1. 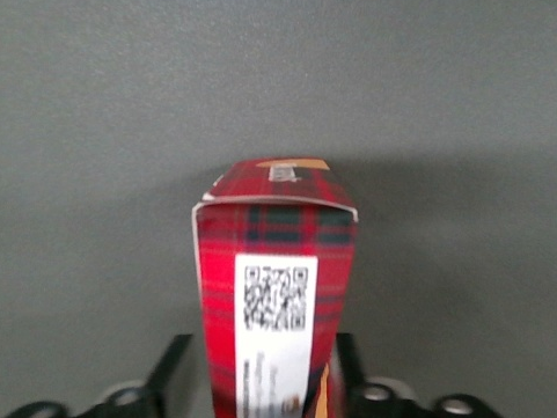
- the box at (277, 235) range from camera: 0.107m
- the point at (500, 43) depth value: 0.195m
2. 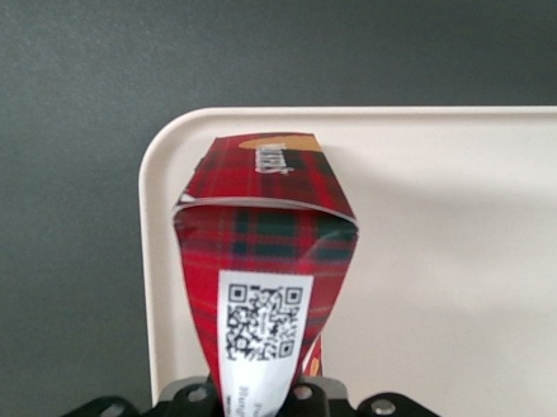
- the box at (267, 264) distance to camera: 0.112m
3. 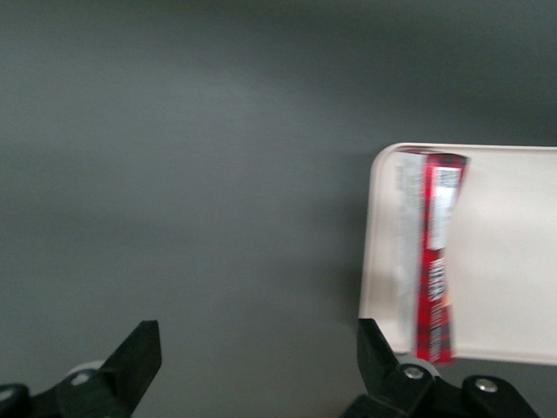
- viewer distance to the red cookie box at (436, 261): 0.308m
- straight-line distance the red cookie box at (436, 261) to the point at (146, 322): 0.259m
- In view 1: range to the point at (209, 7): 0.192m
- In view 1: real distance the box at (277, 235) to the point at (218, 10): 0.127m
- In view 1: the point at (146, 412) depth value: 0.109m
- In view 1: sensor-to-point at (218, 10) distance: 0.192m
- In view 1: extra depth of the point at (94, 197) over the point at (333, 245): 0.098m
